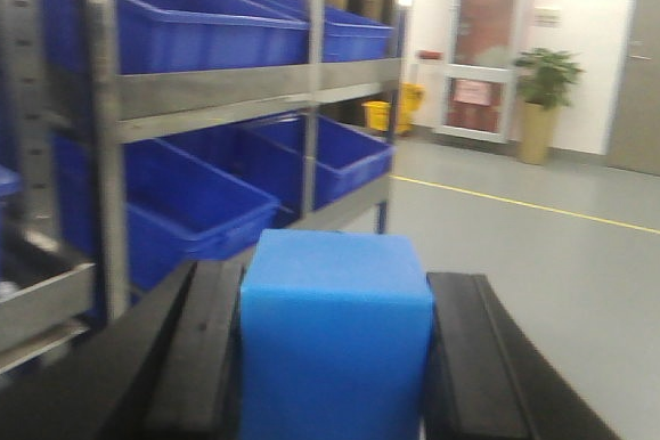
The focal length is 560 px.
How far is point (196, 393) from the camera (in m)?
0.079
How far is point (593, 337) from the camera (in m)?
2.463
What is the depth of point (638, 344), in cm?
243.9
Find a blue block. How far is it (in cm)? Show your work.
Location: (337, 303)
Opposite edges: (243, 342), (426, 350)
Size in the image = √((426 - 243)² + (350 - 342)²) = 183 px
Physical size ≈ 3.2 cm
Distance = focal length × physical size / size in the image = 560 × 3.2 / 183 = 9.8 cm
